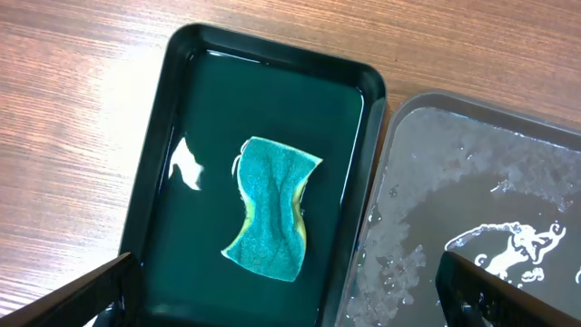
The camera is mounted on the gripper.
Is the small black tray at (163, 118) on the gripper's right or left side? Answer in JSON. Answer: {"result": "left"}
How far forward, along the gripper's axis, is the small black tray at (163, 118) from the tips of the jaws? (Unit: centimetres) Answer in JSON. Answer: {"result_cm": 18.3}
